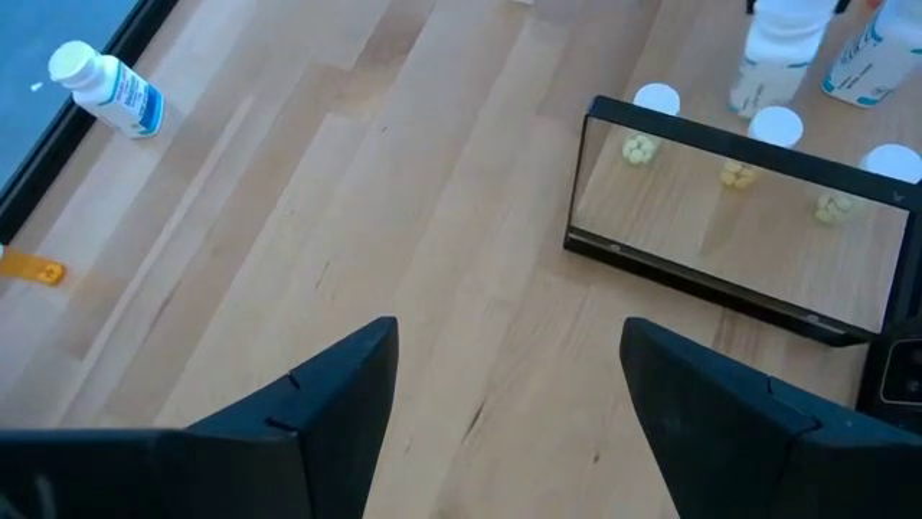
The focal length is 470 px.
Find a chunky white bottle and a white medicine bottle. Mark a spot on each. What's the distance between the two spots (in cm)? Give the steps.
Chunky white bottle: at (113, 92), depth: about 41.8 cm
White medicine bottle: at (788, 20), depth: about 28.1 cm
Gap across the image: about 51.7 cm
Depth gap = 41.8 - 28.1 = 13.7 cm
Straight-line distance = sqrt(gap across the image^2 + depth gap^2) = sqrt(51.7^2 + 13.7^2) = 53.5 cm
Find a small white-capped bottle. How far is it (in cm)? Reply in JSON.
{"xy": [657, 95], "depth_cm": 29.2}
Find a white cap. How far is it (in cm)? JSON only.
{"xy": [775, 127], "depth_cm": 27.6}
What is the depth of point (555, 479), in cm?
33.1
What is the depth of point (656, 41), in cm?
37.6
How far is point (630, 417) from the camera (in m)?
0.338
